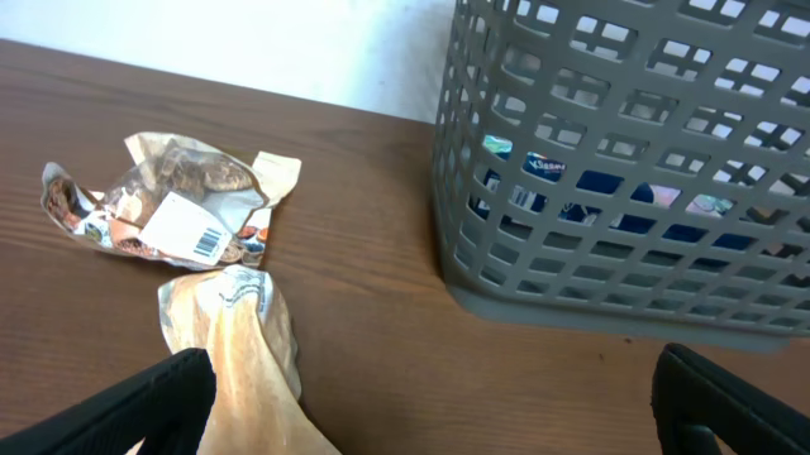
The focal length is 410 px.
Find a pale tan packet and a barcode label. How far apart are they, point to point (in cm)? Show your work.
Pale tan packet: at (223, 307), depth ≈ 21.6 cm
Barcode label: at (184, 231), depth ≈ 27.1 cm
Offset in the image plane ≈ 6.5 cm
Depth offset = 27.1 - 21.6 = 5.5 cm
Total distance = sqrt(offset in the image plane^2 + depth offset^2) = sqrt(6.5^2 + 5.5^2) = 8.5 cm
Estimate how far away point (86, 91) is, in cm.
46.3
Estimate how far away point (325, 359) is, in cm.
26.4
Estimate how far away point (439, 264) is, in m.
0.364
